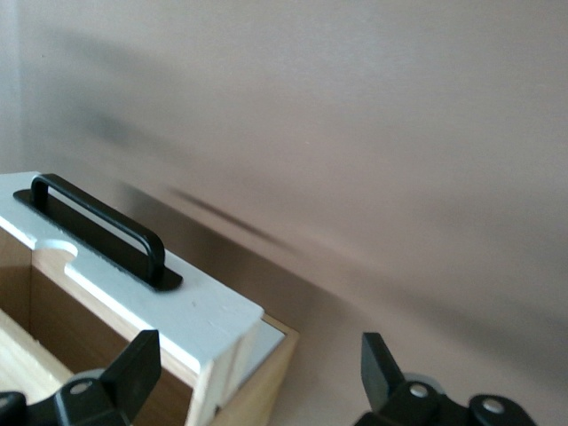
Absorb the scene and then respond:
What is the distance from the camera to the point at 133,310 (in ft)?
0.797

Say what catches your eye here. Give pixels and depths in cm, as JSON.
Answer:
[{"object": "drawer", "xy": [177, 310], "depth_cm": 25.5}]

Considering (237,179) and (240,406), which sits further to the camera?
(237,179)

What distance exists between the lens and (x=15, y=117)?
1.970ft

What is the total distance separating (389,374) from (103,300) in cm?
22.2

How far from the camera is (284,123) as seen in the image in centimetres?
35.8

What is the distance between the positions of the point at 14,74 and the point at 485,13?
0.690 metres

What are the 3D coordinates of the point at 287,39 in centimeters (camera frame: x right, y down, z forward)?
(0.2, -17.2, 33.6)

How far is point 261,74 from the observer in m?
0.358

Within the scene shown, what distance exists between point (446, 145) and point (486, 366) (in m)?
0.205

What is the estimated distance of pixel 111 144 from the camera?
496mm

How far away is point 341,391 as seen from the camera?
1.307 ft

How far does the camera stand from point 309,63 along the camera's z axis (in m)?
0.331

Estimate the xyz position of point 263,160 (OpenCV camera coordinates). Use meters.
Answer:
(-0.025, -0.060, 0.380)

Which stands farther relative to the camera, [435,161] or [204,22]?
[204,22]

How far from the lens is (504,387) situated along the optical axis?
0.311 m

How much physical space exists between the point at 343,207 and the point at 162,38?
0.297m

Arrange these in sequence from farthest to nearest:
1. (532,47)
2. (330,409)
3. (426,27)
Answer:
1. (330,409)
2. (426,27)
3. (532,47)
